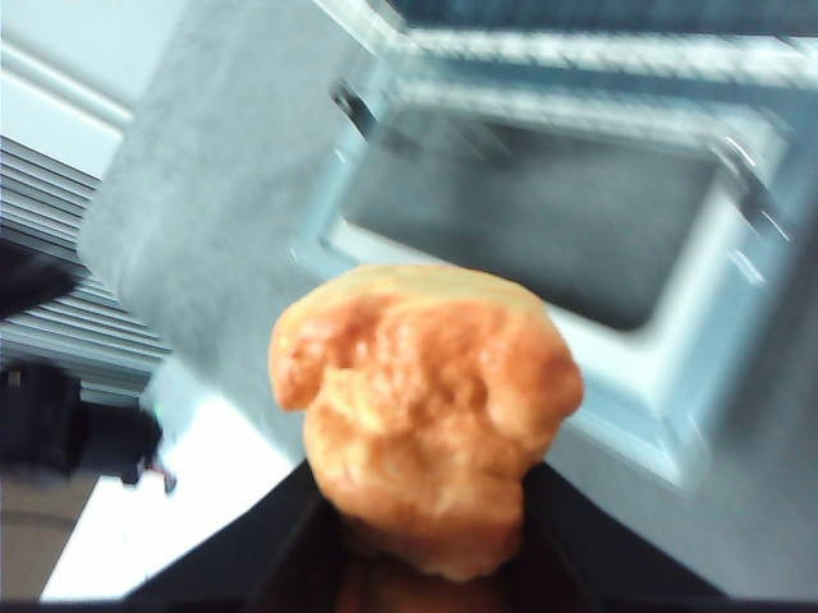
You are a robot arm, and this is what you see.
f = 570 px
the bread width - 4.5 cm.
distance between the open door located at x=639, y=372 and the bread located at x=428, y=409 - 22.3 cm.
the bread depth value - 8.2 cm.
